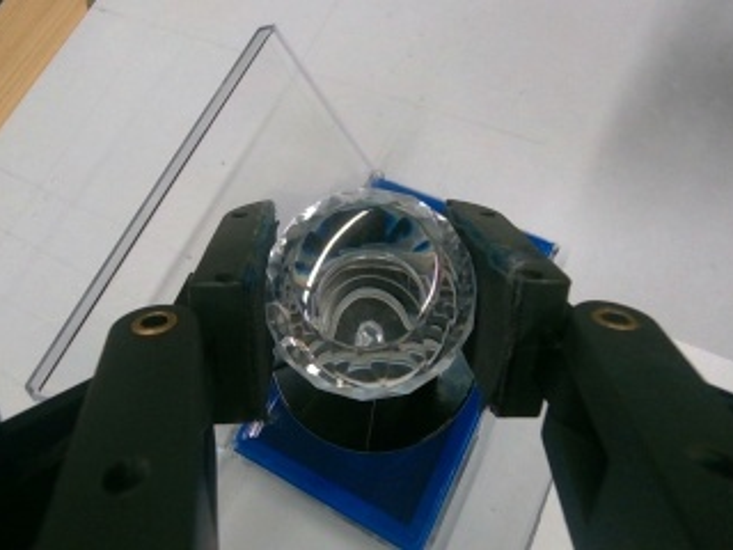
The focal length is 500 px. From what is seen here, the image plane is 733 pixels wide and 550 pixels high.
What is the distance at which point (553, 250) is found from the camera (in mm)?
210

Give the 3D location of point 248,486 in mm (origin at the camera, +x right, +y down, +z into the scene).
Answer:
(-49, 88, 204)

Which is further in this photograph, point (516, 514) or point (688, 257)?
point (688, 257)

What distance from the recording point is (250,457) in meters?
0.193

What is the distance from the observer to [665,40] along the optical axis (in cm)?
25.5

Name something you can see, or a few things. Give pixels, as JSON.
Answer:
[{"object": "round stamp", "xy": [369, 294]}]

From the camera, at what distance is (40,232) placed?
0.831 feet

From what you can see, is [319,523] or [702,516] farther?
[319,523]

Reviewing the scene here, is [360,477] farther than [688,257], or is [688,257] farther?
[688,257]

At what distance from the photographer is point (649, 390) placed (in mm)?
66

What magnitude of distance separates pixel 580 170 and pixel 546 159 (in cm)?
1.6

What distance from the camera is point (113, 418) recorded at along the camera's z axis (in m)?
0.058

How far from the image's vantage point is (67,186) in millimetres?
261

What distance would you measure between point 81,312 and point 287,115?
0.144 metres

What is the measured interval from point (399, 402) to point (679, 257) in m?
0.172

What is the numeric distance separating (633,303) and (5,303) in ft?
0.976

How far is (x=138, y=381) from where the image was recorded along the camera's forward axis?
2.53 inches

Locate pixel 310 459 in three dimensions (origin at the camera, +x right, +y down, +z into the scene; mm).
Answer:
(-22, 72, 192)
